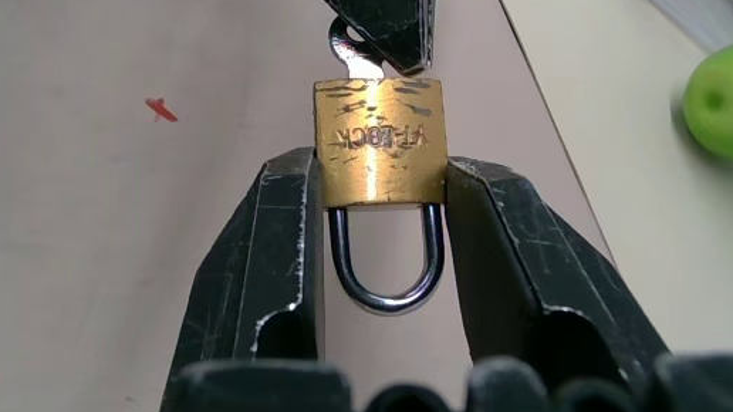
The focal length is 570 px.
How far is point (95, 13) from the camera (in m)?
0.253
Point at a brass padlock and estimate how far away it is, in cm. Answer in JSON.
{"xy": [377, 141], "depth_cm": 10.9}
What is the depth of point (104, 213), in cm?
21.7
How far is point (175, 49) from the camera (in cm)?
25.9
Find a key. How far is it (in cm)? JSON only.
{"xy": [351, 60], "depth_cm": 11.8}
